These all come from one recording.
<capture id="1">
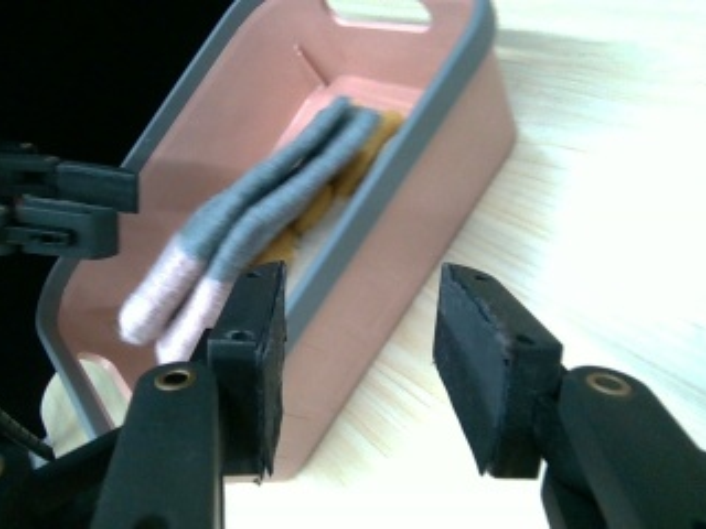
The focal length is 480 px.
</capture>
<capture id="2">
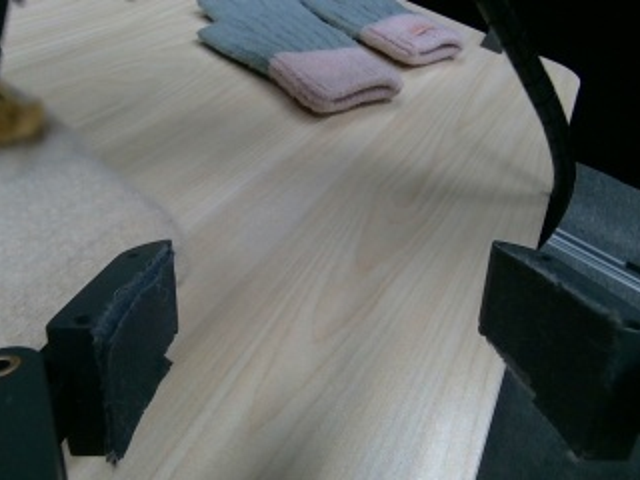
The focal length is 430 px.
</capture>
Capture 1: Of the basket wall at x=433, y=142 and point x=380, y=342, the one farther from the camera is point x=380, y=342.
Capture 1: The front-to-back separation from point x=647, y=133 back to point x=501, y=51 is 2.5 inches.
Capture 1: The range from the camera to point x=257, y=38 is 12.6 inches.
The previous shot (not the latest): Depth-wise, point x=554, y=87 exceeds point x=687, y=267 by 2.5 inches.
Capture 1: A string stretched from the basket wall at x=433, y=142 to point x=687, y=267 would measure 4.5 inches.
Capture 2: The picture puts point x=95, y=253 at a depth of 6.4 inches.
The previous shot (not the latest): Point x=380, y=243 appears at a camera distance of 8.2 inches.
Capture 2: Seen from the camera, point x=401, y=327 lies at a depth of 6.9 inches.
